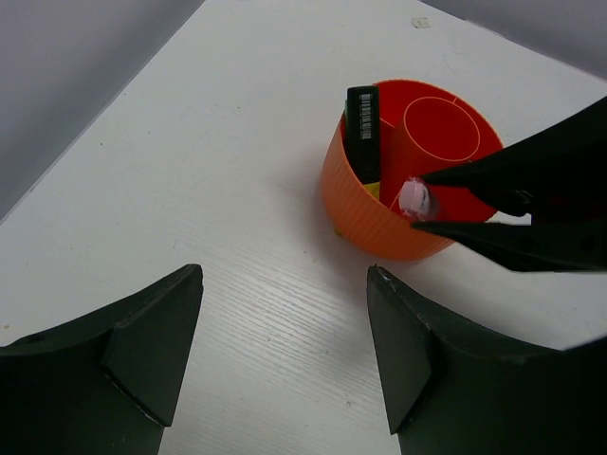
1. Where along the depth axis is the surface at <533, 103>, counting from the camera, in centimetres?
Approx. 49.8 centimetres.
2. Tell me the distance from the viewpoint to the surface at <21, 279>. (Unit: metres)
Approx. 0.298 metres.
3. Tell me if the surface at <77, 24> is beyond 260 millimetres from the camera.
Yep.
